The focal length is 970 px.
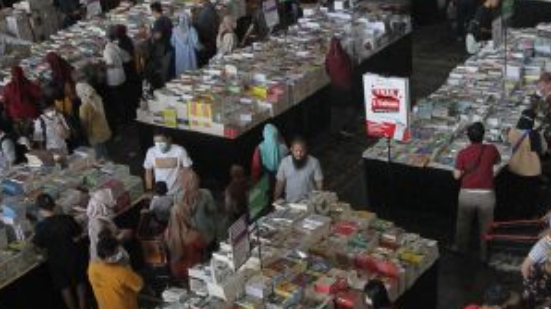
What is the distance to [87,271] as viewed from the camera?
9737mm

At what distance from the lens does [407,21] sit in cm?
1513

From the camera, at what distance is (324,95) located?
45.4ft

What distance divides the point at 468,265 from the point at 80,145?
572 cm

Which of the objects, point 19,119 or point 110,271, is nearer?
point 110,271

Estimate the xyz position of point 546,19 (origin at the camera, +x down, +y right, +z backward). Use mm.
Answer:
(-2257, 4529, -15963)

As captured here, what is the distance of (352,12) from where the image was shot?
15304 mm

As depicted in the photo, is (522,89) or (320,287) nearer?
(320,287)

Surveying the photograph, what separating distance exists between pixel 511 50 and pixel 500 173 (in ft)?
10.1

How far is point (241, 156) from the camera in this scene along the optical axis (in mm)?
12387

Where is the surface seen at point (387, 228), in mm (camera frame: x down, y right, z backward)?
(709, 1073, -9232)

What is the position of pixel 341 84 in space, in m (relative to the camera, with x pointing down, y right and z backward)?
(-1.00, 0.93, -13.68)

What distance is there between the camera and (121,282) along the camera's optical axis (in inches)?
364

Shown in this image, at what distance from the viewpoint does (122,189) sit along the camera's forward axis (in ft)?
35.2

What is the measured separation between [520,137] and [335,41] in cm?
379

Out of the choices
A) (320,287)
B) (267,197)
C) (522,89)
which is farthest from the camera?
(522,89)

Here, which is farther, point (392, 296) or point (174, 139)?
point (174, 139)

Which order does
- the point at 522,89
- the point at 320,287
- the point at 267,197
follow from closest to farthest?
the point at 320,287 → the point at 267,197 → the point at 522,89

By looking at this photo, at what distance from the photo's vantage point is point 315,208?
9.53 m

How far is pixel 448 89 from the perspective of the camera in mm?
12559

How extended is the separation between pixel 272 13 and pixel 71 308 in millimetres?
6789

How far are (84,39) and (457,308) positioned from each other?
27.2 feet

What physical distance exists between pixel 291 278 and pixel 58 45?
838cm
